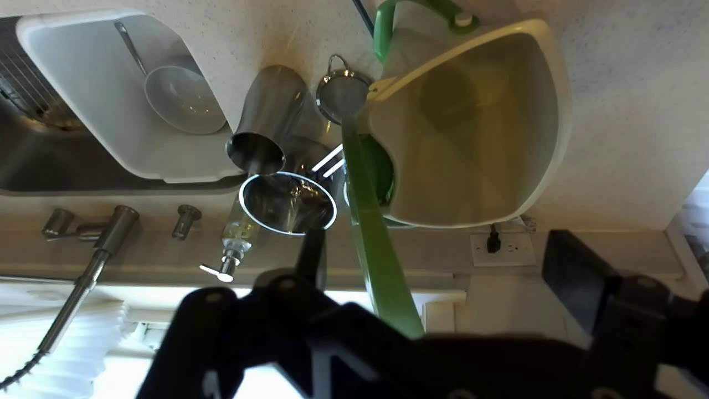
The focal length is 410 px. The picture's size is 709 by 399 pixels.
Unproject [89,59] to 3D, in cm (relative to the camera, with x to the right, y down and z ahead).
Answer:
(-50.6, -26.8, 76.8)

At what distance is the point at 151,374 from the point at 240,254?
739 millimetres

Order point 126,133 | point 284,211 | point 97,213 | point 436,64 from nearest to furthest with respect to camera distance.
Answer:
point 436,64, point 284,211, point 126,133, point 97,213

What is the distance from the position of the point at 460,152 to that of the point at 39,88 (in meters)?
1.033

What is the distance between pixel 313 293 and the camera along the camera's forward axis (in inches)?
4.38

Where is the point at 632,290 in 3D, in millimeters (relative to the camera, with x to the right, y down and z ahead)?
(76, 25, 113)

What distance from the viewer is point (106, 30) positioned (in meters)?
0.788

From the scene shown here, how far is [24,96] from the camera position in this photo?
3.345 ft

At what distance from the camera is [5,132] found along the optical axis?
101.9cm

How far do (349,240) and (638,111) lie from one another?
0.578 m

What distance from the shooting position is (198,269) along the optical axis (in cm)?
91.5

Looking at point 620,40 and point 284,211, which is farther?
point 284,211

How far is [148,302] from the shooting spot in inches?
36.98

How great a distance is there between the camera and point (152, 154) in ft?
3.053

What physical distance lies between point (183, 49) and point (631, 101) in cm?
81.2

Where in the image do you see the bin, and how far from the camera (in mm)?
[561, 111], 459 mm

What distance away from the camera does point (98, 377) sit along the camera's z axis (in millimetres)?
850

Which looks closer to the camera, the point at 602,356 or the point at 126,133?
the point at 602,356
